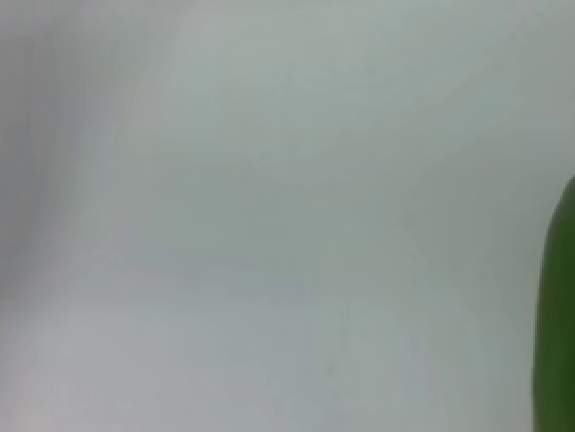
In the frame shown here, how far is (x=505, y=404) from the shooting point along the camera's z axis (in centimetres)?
20.6

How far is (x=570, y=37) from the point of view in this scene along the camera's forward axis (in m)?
0.224

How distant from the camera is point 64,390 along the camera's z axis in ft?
0.760

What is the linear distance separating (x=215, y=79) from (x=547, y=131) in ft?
0.229

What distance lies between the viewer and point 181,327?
229 mm

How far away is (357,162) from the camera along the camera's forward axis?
22.9cm

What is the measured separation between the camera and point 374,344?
21.6 cm

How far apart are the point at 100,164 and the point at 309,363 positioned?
63 mm

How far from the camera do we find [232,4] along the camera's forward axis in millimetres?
247

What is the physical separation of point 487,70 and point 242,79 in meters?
0.051

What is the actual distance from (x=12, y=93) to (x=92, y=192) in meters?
0.031

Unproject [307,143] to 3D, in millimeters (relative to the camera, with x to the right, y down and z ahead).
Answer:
(4, -15, 234)

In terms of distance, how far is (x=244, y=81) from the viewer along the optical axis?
0.792 ft

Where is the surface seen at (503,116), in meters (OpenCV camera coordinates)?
(0.042, -0.019, 0.223)

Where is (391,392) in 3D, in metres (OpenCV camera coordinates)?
(0.019, 0.033, 0.213)

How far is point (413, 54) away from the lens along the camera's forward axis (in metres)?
0.232

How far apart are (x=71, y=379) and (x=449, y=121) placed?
0.293 feet
